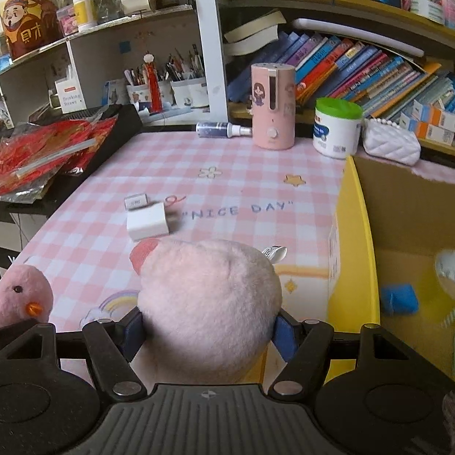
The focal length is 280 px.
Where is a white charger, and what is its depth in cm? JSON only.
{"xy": [148, 222], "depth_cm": 34.0}
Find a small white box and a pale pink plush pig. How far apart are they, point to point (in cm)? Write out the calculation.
Small white box: at (136, 202), depth ≈ 35.0 cm
Pale pink plush pig: at (209, 297), depth ≈ 10.5 cm
Difference across the image ≈ 11.9 cm
Depth difference = 35.0 - 10.5 = 24.5 cm
Straight-line distance = sqrt(difference across the image^2 + depth difference^2) = sqrt(11.9^2 + 24.5^2) = 27.2 cm
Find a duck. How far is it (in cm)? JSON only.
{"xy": [13, 297], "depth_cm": 14.5}
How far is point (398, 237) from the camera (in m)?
0.275
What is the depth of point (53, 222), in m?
0.411
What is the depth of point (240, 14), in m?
0.470
